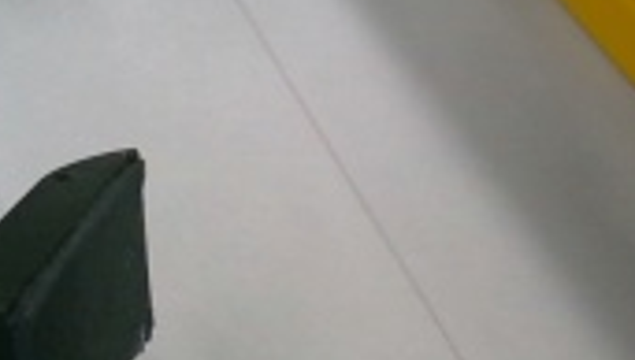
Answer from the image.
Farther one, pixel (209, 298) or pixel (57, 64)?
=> pixel (57, 64)
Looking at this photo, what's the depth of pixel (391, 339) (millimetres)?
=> Looks like 210 mm.
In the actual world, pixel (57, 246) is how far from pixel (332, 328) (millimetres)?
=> Somewhere around 139 mm.
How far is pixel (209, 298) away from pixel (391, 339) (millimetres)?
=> Just about 48 mm.
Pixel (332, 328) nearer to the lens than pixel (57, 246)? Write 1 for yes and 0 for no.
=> 0
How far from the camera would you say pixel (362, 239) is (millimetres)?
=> It's about 227 mm away.
